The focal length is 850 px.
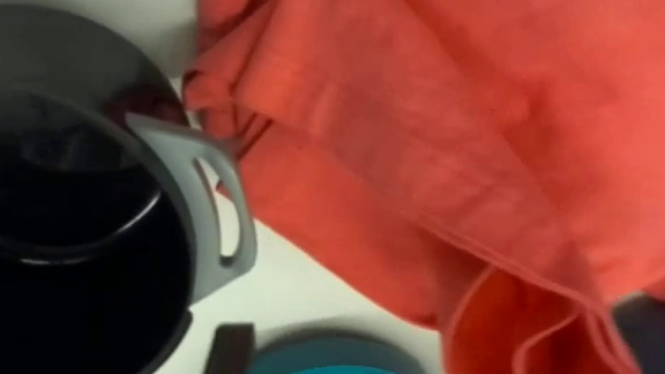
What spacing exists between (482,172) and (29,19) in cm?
15.0

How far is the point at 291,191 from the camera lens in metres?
0.313

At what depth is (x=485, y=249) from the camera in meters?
0.245

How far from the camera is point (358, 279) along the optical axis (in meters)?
0.329

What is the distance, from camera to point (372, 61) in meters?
0.257

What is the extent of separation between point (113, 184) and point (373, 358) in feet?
0.445

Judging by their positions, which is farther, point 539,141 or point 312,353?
point 312,353

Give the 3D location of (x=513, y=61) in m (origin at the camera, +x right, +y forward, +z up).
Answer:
(0.055, 0.265, 0.038)

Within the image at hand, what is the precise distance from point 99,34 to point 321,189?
9.4 centimetres

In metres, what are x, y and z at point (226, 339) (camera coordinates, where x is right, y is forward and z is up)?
(-0.018, 0.144, -0.026)

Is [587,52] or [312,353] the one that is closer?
[587,52]

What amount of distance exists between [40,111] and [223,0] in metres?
0.079

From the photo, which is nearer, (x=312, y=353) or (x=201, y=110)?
(x=201, y=110)

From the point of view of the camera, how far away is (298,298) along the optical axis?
36.4 cm

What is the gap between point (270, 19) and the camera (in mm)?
270

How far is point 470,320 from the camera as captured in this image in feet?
0.910

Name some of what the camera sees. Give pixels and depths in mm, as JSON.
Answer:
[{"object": "red cloth", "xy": [574, 61], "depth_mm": 261}]

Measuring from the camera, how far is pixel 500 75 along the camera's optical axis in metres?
0.269
